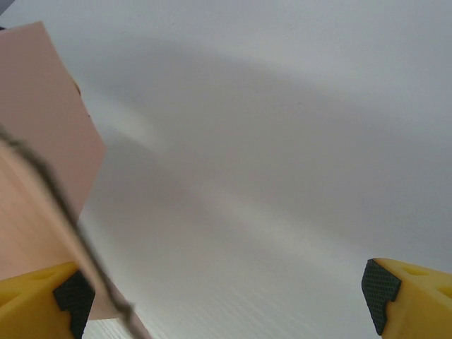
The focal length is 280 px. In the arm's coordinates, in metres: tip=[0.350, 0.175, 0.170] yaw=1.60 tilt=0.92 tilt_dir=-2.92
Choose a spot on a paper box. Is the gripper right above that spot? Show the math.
Paper box: at (42, 141)
Going straight down, the gripper lands at: (274, 288)
Gap right in the picture ≈ -0.122 m
Gap up in the picture ≈ 0.081 m
Picture right, in the arm's axes = (cos(yaw), sin(yaw)) = (cos(1.60), sin(1.60)) = (-0.029, 1.000)
Picture up, in the arm's axes = (-sin(yaw), cos(yaw)) = (-1.000, -0.029)
Move = gap right × picture right + gap up × picture up = -0.122 × (-0.029, 1.000) + 0.081 × (-1.000, -0.029) = (-0.077, -0.124) m
Target = tip + move = (0.350, 0.175) + (-0.077, -0.124) = (0.273, 0.051) m
Length of the move = √((-0.077)² + (-0.124)²) = 0.146 m
Lined up (within 0.02 m)? 0.146 ≥ 0.02, so no
